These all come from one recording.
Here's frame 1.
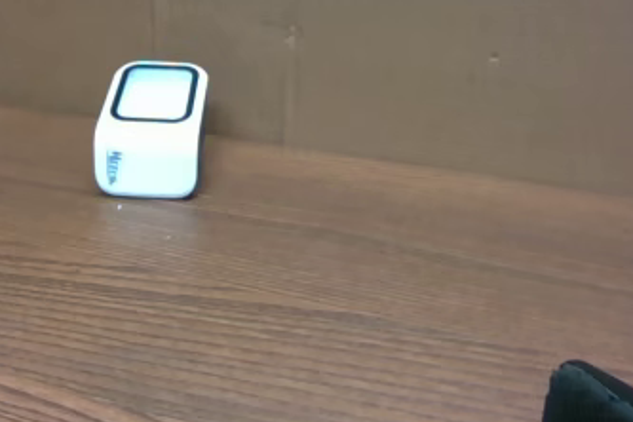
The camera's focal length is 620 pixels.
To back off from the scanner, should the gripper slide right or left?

right

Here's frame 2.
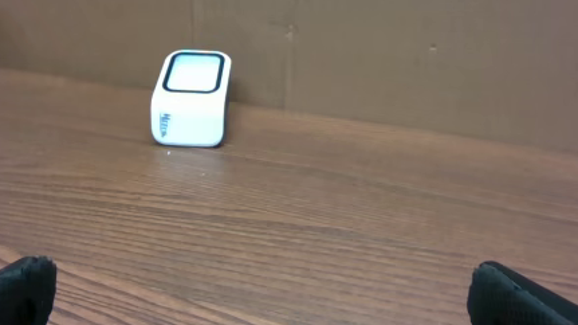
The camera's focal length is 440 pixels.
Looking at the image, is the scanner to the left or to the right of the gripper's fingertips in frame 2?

left

